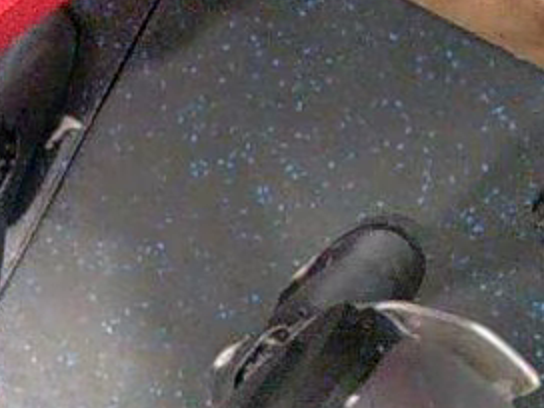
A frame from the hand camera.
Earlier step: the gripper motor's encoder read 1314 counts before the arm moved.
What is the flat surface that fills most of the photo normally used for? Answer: Walking or standing on
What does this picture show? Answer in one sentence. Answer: A dark floor covering with blue and white flecks, with rounded black objects at the bottom and upper left, a bit of red in the top left corner and a tan area at the top right.
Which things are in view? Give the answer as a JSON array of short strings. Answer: ["speckled dark floor", "rounded black object at the bottom", "rounded black object at the upper left", "red area in the top left corner", "tan area in the top right corner"]
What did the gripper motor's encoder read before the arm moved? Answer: 1314 counts
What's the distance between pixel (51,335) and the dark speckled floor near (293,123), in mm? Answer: approximately 260 mm
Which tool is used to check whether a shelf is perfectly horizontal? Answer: A spirit level
